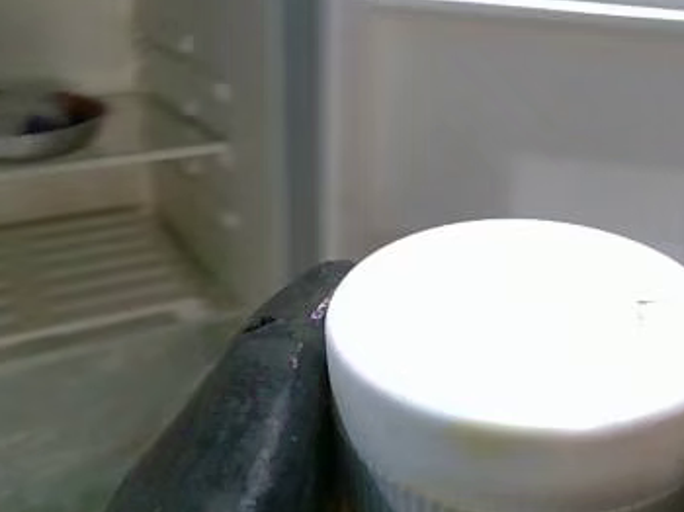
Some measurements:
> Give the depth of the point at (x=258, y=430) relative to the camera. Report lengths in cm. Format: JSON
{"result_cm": 6.3}
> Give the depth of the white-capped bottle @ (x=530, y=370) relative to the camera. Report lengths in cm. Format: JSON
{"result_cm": 6.2}
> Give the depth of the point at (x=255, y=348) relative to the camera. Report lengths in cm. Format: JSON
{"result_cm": 7.4}
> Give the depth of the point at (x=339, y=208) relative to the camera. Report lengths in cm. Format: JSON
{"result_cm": 56.0}
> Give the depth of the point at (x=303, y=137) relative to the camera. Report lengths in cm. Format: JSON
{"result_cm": 63.8}
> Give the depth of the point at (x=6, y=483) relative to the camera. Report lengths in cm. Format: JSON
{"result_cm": 78.2}
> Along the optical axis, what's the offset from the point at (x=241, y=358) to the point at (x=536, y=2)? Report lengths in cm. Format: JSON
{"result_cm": 41.1}
